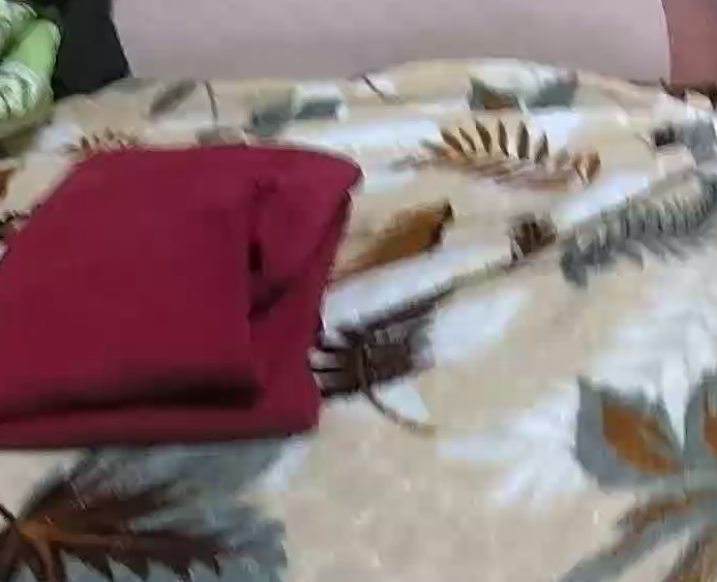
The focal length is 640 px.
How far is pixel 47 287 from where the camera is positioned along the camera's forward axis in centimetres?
28.7

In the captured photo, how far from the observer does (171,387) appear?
0.792 feet

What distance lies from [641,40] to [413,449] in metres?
0.593

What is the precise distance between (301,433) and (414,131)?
35.0cm

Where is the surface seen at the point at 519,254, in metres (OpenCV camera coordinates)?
(0.095, -0.023, 0.369)

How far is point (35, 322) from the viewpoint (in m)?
0.270

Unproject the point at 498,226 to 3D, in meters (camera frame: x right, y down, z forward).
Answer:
(0.087, -0.042, 0.393)

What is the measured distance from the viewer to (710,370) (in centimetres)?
28.7

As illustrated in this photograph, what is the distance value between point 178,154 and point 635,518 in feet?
1.184

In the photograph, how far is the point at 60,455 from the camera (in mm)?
254

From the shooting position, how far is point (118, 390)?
242mm

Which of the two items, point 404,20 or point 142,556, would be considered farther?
point 404,20

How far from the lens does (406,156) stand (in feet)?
1.678

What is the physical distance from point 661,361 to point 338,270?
7.22 inches

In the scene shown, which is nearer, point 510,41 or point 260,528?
point 260,528

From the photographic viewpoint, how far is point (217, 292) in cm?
25.9

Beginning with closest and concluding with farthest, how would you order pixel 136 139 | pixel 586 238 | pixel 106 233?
pixel 106 233 → pixel 586 238 → pixel 136 139

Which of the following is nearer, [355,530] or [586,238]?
[355,530]

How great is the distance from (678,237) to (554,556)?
27.6 cm

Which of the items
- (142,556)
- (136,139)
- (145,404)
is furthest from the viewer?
(136,139)

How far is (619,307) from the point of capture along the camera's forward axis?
332 millimetres

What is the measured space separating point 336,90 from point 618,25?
32.5 cm

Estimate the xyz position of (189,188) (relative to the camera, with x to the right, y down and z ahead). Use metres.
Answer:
(-0.099, -0.063, 0.373)
